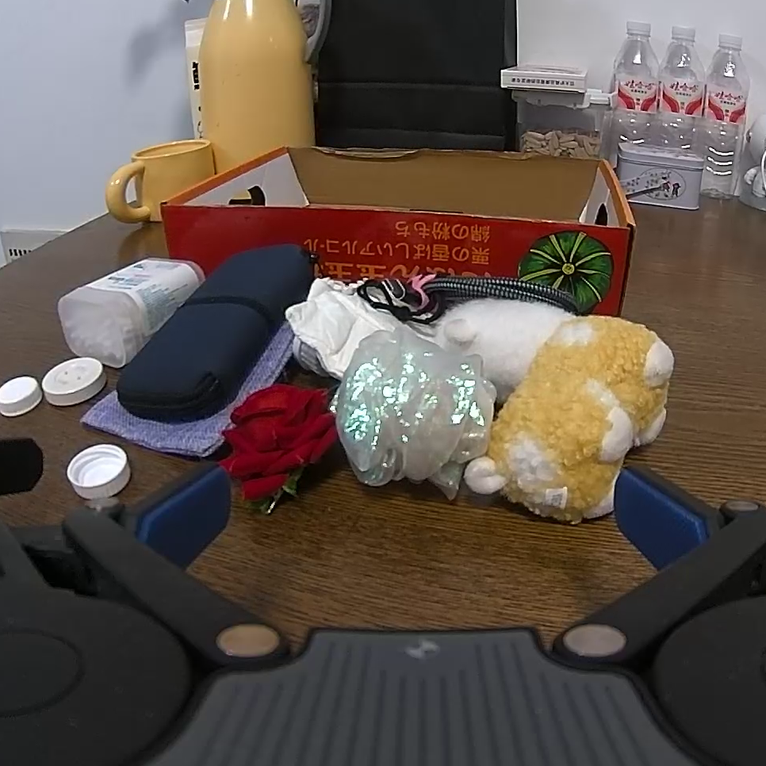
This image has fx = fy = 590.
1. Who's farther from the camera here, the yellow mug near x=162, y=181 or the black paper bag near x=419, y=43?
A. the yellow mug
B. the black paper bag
B. the black paper bag
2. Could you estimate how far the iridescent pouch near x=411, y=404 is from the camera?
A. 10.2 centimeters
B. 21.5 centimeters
B. 21.5 centimeters
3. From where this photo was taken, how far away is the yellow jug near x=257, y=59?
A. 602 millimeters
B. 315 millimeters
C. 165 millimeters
A. 602 millimeters
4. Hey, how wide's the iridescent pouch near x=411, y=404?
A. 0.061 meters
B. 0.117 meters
A. 0.061 meters
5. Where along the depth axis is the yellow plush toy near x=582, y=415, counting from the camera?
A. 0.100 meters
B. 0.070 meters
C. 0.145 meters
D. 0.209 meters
D. 0.209 meters
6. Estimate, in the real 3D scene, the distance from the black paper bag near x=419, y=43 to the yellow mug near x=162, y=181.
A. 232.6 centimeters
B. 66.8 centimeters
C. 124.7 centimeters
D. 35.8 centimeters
D. 35.8 centimeters
